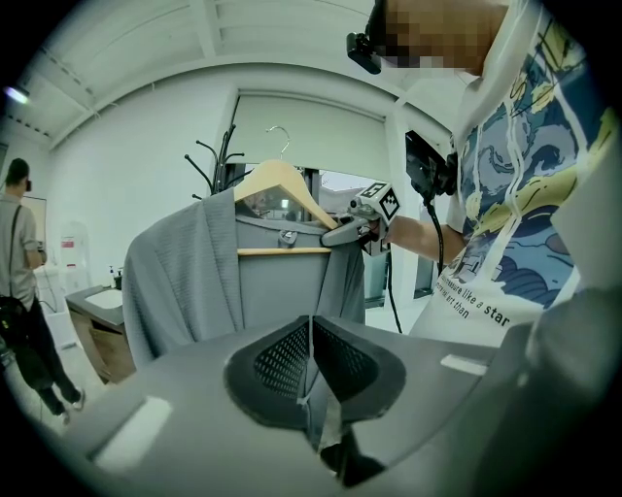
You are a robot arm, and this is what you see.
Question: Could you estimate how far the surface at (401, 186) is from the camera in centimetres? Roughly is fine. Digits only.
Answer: 112

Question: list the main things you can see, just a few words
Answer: grey garment, wooden hanger, coat rack, two people, sink counter, gripper

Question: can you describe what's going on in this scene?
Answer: a grey garment on a wooden hanger is being held up in front of the camera by a person in a white t-shirt with a blue and yellow print, using a handheld device with a black and white marker on it. the room is bright with white walls, and there's a black coat rack behind the garment. another person stands off to the left near a counter with a sink.

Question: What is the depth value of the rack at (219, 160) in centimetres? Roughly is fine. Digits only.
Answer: 63

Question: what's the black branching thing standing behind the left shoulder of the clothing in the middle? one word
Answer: rack

